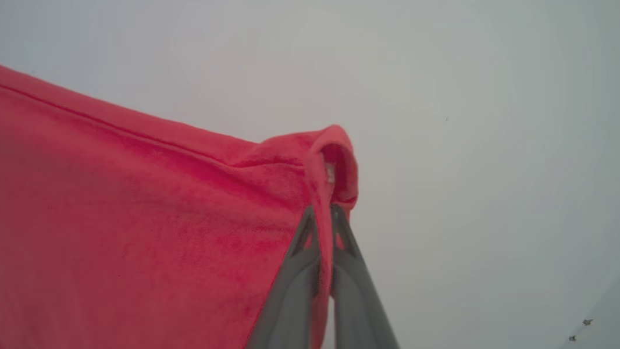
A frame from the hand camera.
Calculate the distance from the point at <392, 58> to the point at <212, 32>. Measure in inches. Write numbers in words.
nine inches

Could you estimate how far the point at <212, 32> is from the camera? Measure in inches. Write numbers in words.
fifteen inches

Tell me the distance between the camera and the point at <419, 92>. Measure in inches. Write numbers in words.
fourteen inches

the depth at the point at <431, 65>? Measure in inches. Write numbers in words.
fourteen inches

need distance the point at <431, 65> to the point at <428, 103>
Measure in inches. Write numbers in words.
two inches

